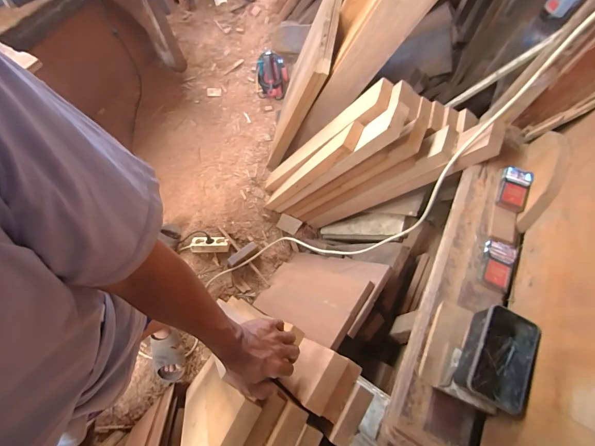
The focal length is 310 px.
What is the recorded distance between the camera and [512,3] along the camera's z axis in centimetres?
102.1

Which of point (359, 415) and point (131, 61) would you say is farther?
point (131, 61)

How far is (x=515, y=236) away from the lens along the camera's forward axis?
2.133ft

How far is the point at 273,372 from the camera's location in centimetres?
51.2

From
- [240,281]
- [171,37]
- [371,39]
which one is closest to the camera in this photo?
[371,39]

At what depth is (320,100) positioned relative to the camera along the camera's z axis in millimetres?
1100

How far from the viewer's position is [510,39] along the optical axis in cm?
102.1

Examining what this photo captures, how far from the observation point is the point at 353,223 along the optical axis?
1.286 metres

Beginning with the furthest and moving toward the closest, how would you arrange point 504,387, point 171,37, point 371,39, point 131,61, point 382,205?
point 171,37 > point 131,61 > point 382,205 > point 371,39 > point 504,387

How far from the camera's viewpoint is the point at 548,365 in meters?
0.452

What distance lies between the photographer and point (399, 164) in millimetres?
841

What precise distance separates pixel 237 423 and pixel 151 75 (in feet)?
5.801

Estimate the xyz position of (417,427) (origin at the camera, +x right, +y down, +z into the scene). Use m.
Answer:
(0.199, 0.339, 0.523)

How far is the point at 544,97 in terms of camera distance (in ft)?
2.194

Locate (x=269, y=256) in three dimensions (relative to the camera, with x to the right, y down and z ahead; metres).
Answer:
(-0.125, 0.147, 1.377)

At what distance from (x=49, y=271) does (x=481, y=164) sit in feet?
2.617

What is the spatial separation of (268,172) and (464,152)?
37.20 inches

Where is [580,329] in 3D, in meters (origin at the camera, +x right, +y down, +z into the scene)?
(0.383, 0.145, 0.425)

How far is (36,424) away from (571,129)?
0.959m

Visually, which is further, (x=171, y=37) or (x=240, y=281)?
(x=171, y=37)

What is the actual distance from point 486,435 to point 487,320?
0.179 metres

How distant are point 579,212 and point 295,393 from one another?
1.932 feet

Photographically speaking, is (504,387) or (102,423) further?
(102,423)
